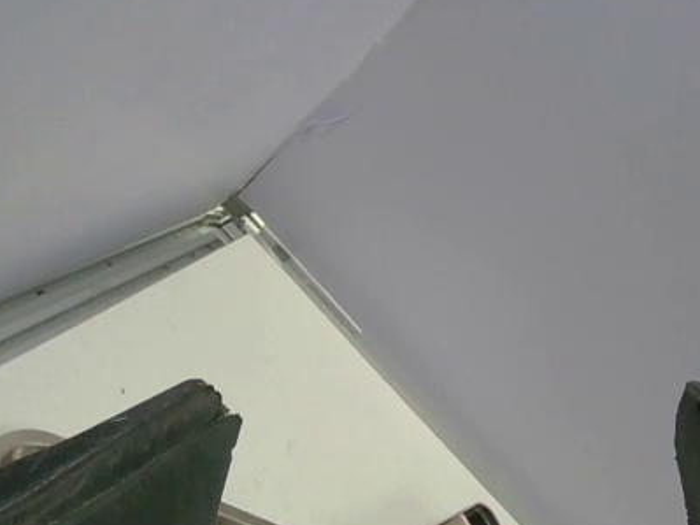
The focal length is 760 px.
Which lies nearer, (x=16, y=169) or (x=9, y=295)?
(x=16, y=169)

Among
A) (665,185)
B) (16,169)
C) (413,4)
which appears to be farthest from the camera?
(413,4)

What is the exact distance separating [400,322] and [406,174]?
174 mm

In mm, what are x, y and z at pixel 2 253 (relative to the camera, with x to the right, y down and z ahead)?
(-236, -5, 566)

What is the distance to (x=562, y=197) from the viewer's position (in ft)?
2.495

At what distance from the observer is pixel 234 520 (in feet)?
1.990

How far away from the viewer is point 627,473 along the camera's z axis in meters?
0.822

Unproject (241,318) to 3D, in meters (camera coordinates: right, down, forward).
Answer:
(-0.105, 0.057, 0.782)

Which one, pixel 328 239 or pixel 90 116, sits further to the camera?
pixel 328 239

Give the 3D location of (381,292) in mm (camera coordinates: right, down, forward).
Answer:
(39, 35, 887)

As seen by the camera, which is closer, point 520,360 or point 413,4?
point 413,4

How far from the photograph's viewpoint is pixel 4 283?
0.617 m

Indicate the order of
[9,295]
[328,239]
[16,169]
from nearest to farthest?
[16,169] → [9,295] → [328,239]

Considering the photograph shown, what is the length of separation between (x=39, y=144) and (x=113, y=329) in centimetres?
23.6

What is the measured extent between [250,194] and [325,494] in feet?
1.234

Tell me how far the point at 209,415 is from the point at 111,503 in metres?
0.036

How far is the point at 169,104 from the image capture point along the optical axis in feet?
1.806

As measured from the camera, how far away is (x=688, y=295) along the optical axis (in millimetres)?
731

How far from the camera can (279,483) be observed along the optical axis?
67.1 centimetres

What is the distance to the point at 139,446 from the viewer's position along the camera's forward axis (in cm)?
11.5

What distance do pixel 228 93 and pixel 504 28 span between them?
285mm

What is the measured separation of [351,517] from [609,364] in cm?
32.0

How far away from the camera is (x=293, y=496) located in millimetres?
672
